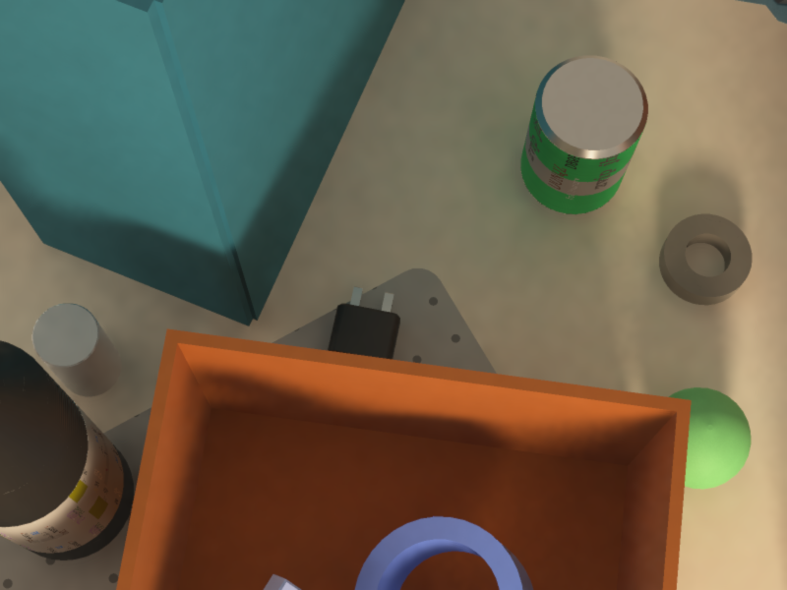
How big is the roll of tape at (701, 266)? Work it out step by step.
Physical size ~ 6.4 cm
Edges: (685, 300), (725, 219)
Size in pixels = sqrt((725 - 685)**2 + (300 - 219)**2) = 90 px
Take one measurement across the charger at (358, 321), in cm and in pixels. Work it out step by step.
Physical size ~ 4.4 cm
Edges: (335, 317), (397, 329)
Size in pixels = sqrt((397 - 335)**2 + (329 - 317)**2) = 63 px
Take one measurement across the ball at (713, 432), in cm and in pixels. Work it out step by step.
Physical size ~ 6.2 cm
Edges: (705, 387), (722, 483)
Size in pixels = sqrt((722 - 705)**2 + (483 - 387)**2) = 97 px
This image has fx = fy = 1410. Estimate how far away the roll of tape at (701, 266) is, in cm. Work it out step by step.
Depth = focal length * physical size / size in pixels = 1410 * 6.4 / 90 = 100.3 cm
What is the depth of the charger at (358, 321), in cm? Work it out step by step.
Depth = focal length * physical size / size in pixels = 1410 * 4.4 / 63 = 98.5 cm
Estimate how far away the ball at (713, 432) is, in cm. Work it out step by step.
Depth = focal length * physical size / size in pixels = 1410 * 6.2 / 97 = 90.1 cm
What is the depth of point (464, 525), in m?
0.84
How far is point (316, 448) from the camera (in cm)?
95.4
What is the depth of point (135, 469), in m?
0.95
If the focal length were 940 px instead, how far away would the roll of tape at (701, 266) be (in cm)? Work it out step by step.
Depth = focal length * physical size / size in pixels = 940 * 6.4 / 90 = 66.8 cm
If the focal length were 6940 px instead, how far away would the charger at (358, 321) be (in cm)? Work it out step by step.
Depth = focal length * physical size / size in pixels = 6940 * 4.4 / 63 = 484.7 cm
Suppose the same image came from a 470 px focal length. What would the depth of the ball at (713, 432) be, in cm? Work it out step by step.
Depth = focal length * physical size / size in pixels = 470 * 6.2 / 97 = 30.0 cm
